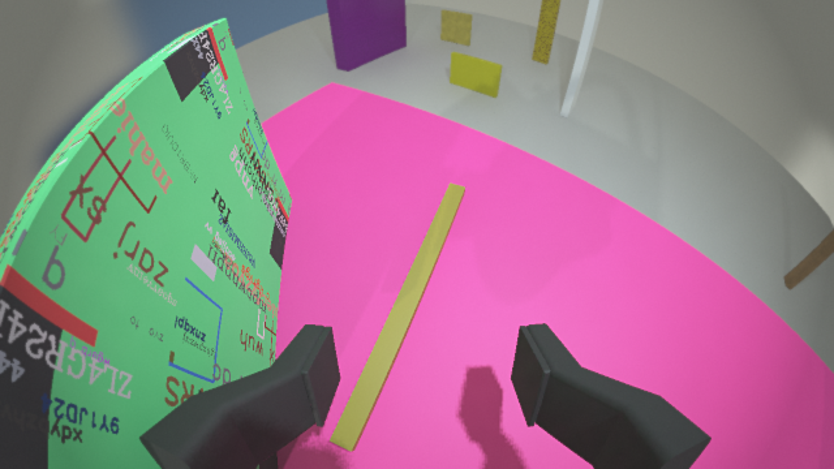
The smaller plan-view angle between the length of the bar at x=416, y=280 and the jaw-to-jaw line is 69°.
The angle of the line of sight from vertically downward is 37°.
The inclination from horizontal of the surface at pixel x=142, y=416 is 90°.
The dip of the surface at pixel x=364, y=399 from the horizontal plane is 0°.
